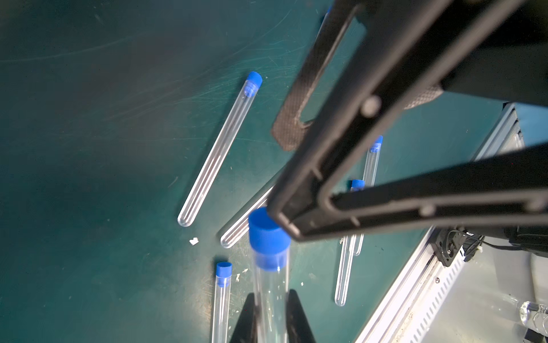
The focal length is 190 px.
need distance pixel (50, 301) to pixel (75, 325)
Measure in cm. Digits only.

3

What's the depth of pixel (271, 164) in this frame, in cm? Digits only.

22

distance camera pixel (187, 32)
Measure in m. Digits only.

0.18

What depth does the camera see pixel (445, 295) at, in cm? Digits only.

36

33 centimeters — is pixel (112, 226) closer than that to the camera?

yes

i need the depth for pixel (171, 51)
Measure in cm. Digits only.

18

